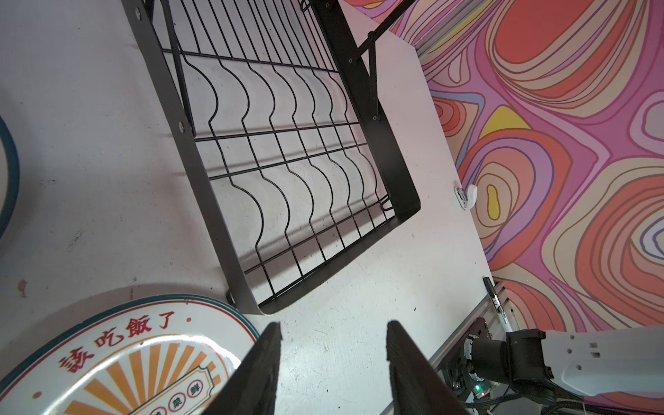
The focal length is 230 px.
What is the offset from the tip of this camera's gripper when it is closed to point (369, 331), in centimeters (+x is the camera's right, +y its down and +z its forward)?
(4.9, 11.3, 22.6)

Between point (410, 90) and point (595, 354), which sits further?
point (410, 90)

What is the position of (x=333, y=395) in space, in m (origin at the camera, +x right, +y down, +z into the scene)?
(-0.001, 0.205, 0.265)

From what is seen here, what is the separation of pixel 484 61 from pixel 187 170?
0.80 metres

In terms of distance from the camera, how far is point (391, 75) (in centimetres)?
57.8

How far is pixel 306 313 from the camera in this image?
269mm

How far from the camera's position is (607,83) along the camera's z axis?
0.50m

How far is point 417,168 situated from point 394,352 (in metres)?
0.49

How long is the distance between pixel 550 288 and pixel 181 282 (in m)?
0.80

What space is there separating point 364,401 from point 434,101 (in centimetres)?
79.3

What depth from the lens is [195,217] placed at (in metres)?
0.22

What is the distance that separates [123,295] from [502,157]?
2.651 ft

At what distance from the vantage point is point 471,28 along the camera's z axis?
68.0 centimetres

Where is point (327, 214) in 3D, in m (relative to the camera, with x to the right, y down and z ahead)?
(-0.009, 0.013, 0.313)

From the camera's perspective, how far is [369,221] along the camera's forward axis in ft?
1.17

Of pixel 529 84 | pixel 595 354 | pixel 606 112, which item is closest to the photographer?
pixel 595 354

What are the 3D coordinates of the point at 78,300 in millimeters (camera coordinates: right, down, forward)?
(-183, 64, 165)

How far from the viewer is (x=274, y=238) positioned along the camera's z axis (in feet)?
0.85

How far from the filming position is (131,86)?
219 mm

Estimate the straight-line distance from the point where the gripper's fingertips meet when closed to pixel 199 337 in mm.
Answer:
161

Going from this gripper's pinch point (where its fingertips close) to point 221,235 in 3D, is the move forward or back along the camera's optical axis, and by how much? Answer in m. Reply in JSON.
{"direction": "forward", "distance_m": 0.086}

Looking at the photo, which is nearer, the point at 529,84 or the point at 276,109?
the point at 276,109

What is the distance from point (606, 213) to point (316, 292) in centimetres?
66.5

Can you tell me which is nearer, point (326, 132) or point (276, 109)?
point (276, 109)

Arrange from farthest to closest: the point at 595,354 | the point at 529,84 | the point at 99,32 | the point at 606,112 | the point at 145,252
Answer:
the point at 529,84, the point at 606,112, the point at 595,354, the point at 99,32, the point at 145,252

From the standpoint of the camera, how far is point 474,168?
2.301 feet

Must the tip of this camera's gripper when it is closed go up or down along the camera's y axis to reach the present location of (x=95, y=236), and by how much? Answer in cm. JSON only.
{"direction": "up", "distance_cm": 2.7}
